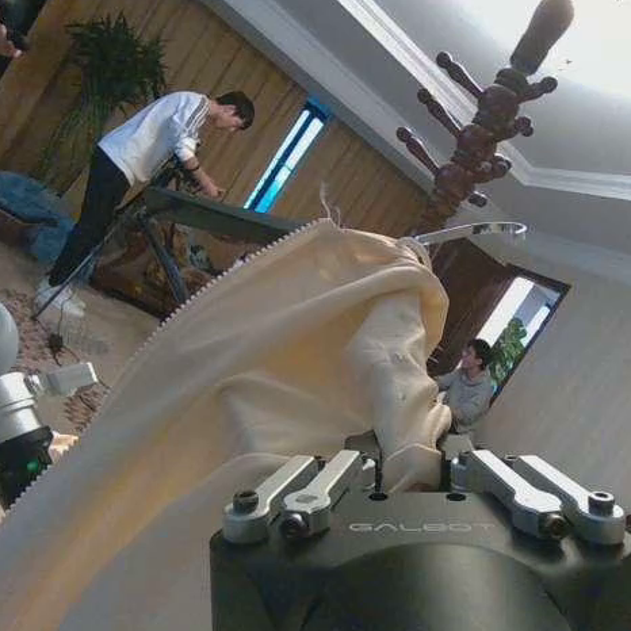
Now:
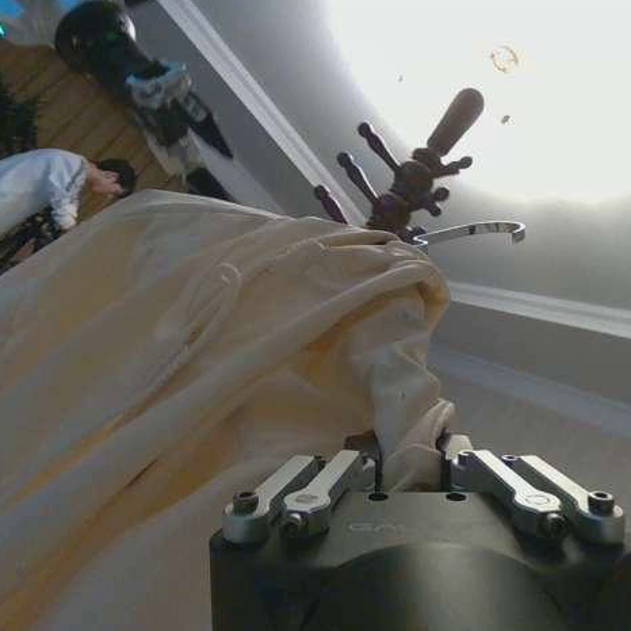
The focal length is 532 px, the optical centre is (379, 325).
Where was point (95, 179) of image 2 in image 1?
[216, 115]
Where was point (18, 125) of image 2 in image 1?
[147, 67]
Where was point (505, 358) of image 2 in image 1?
out of view
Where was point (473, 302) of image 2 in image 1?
[603, 193]
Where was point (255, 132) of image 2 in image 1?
[360, 35]
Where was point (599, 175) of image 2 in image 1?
out of view
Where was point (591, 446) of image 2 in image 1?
out of view
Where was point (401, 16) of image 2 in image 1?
out of view
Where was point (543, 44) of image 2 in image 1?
out of view
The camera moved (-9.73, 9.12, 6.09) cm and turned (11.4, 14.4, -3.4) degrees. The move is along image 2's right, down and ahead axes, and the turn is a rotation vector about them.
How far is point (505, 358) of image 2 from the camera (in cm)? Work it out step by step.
Match in image 1: out of view, so can't triangulate
Depth ≈ 443.3 cm
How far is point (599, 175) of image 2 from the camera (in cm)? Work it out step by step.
Match in image 1: out of view, so can't triangulate
Depth ≈ 233.3 cm
